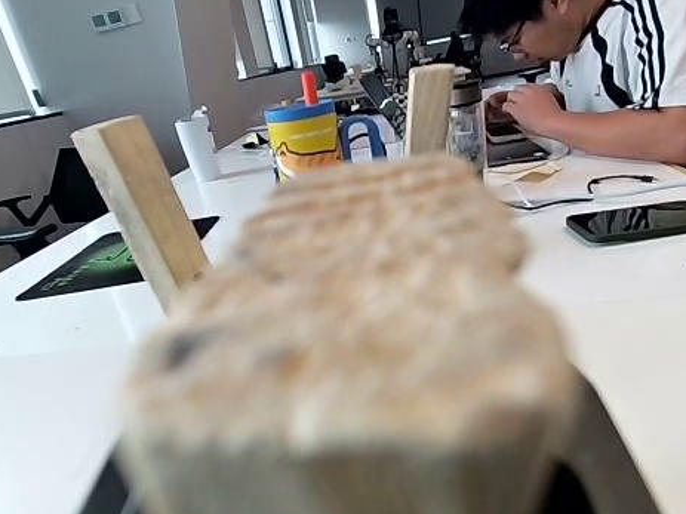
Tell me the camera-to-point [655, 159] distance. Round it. approximately 0.71 m
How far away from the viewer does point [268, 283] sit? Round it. approximately 0.07 m
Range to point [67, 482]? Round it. approximately 0.33 m
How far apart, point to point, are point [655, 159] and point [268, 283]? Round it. approximately 0.84 m
